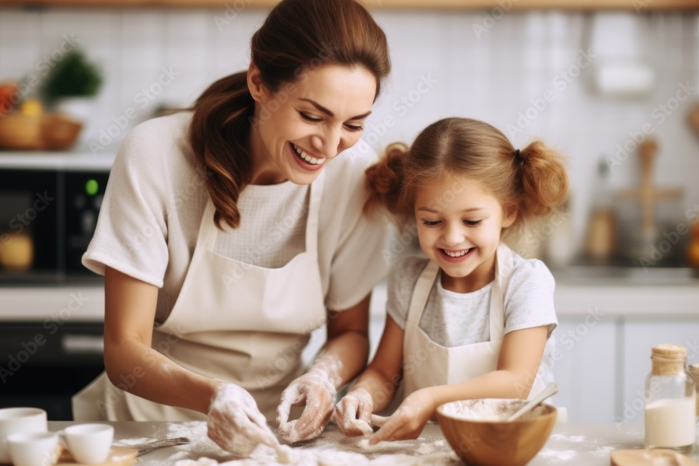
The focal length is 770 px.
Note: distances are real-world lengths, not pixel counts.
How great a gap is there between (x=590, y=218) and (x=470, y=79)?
29.2 inches

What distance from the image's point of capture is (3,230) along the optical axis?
257 centimetres

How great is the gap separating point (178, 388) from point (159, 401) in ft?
0.30

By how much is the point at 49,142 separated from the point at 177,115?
1346 mm

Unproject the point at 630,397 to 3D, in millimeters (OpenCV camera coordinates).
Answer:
(918, 538, 2523)

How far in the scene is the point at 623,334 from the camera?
2.52 meters

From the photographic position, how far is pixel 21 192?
2566mm

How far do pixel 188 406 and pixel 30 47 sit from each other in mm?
2206

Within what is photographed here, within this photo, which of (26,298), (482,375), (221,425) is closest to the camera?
(221,425)

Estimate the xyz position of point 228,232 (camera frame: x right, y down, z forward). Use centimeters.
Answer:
(-24, 0, 155)

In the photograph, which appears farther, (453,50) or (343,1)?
(453,50)

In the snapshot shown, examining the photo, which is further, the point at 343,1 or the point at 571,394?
the point at 571,394

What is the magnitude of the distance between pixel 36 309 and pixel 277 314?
128 cm

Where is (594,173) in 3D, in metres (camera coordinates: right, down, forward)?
(0.99, -0.24, 3.14)

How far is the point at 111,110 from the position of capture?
303 cm

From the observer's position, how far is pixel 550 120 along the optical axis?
3131 mm

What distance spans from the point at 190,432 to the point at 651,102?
252cm

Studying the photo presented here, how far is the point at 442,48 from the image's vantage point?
311cm

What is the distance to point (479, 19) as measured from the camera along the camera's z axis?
3.09 meters

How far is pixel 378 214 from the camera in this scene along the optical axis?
1600mm

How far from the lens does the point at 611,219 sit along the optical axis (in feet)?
10.2

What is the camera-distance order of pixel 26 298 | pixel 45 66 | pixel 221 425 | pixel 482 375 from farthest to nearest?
pixel 45 66, pixel 26 298, pixel 482 375, pixel 221 425

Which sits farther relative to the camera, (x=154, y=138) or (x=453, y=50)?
(x=453, y=50)
